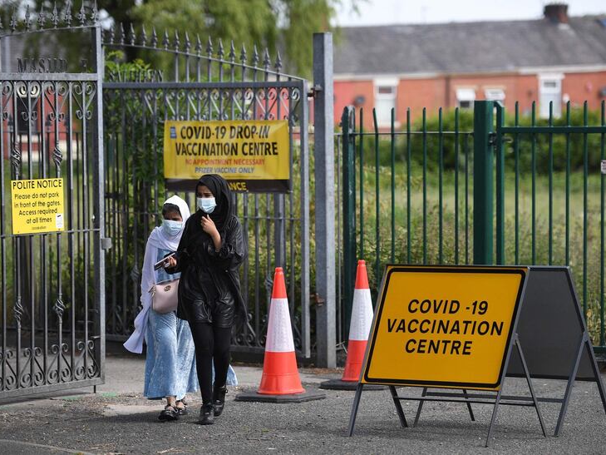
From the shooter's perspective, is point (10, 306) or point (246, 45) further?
point (246, 45)

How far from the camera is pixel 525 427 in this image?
567 inches

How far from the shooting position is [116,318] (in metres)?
21.6

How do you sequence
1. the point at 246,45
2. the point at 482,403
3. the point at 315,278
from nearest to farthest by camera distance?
the point at 482,403, the point at 315,278, the point at 246,45

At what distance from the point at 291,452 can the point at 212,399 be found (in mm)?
1792

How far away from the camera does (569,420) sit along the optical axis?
14837 millimetres

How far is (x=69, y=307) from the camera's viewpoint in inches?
899

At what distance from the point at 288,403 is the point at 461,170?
144ft

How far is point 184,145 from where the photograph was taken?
20.1m

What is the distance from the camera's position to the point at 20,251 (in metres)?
16.9

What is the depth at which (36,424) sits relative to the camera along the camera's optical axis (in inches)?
591

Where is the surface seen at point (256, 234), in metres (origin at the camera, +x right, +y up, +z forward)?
(-0.41, -0.06, 19.95)

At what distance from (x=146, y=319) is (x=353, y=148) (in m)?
5.28

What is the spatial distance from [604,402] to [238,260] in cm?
253

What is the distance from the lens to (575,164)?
74.5m

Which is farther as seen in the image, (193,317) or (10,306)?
(10,306)

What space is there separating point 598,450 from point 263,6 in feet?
151

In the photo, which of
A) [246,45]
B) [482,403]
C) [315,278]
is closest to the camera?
[482,403]

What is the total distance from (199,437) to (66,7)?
380 cm

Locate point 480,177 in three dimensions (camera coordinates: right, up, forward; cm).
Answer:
(154, 43, 1952)

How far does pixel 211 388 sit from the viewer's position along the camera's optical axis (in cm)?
1463

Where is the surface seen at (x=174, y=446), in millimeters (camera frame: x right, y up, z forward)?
(-775, -1314, 13468)

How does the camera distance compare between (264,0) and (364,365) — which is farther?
(264,0)
